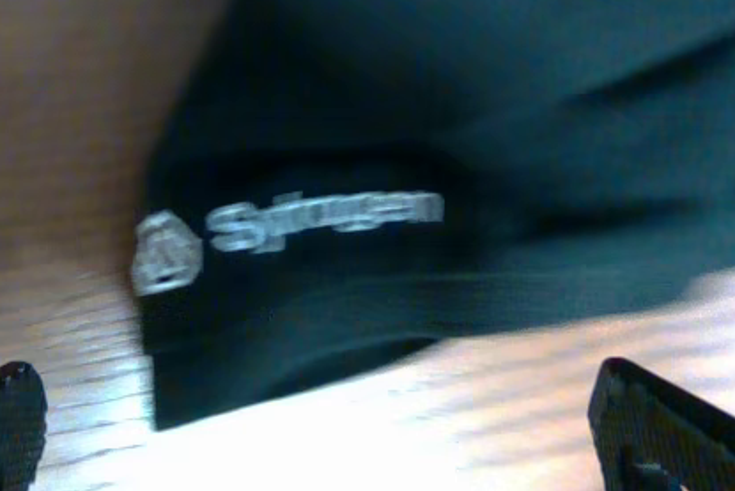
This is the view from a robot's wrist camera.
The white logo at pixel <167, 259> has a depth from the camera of 12 cm.
